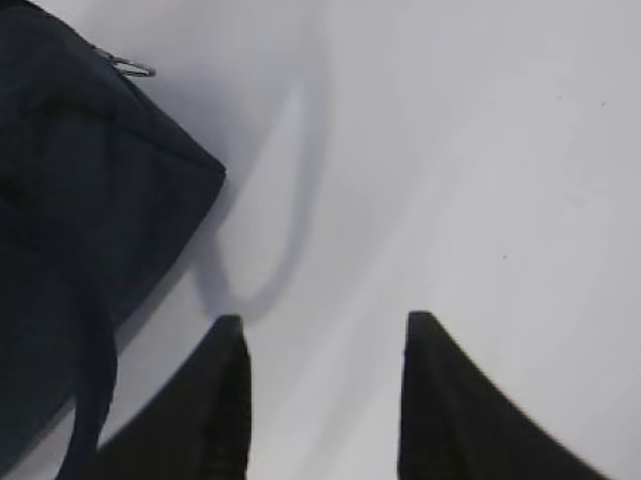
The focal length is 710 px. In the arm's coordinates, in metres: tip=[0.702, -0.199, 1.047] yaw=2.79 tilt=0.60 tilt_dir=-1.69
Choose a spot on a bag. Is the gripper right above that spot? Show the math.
Bag: at (34, 195)
Going straight down, the gripper lands at: (388, 334)
Offset right in the image ≈ -0.122 m
Offset up in the image ≈ 0.054 m
Image right, in the arm's axes = (cos(yaw), sin(yaw)) = (cos(2.79), sin(2.79)) = (-0.939, 0.344)
Image up, in the arm's axes = (-sin(yaw), cos(yaw)) = (-0.344, -0.939)
Move = offset right × image right + offset up × image up = -0.122 × (-0.939, 0.344) + 0.054 × (-0.344, -0.939) = (0.096, -0.093) m
Target = tip + move = (0.702, -0.199) + (0.096, -0.093) = (0.798, -0.292) m
Distance to move = √(0.096² + (-0.093)²) = 0.134 m
Lined up (within 0.02 m)? 0.134 ≥ 0.02, so no
